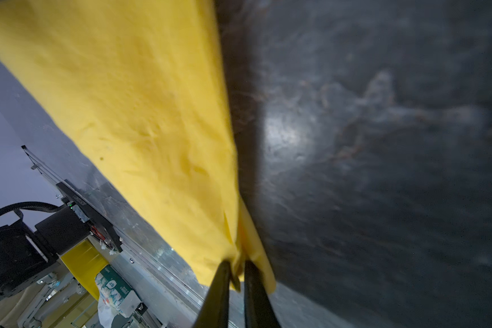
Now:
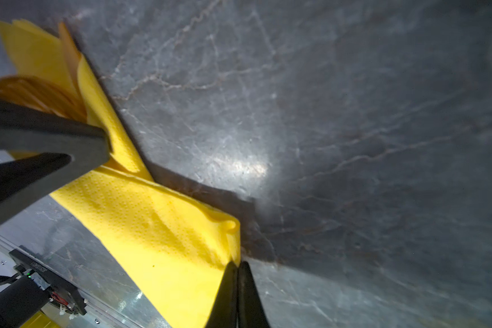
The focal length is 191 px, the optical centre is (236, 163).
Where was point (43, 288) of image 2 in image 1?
[83, 221]
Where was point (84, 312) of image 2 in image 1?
[120, 250]
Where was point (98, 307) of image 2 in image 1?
[132, 247]
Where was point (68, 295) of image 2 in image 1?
[104, 231]
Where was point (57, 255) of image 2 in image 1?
[89, 186]
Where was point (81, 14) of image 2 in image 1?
out of view
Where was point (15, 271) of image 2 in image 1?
[62, 202]
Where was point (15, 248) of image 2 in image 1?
[61, 181]
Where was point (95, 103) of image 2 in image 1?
out of view
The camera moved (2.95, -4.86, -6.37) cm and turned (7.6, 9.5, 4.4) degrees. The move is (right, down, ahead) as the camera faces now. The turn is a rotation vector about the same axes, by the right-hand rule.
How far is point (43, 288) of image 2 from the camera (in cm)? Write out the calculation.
Same point in image 1: (83, 221)
Lens distortion: small, but non-square pixels can throw off triangulation
Depth ≈ 32.8 cm
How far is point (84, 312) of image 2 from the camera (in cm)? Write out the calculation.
Same point in image 1: (120, 250)
Lens distortion: small, but non-square pixels can throw off triangulation
Depth ≈ 33.1 cm
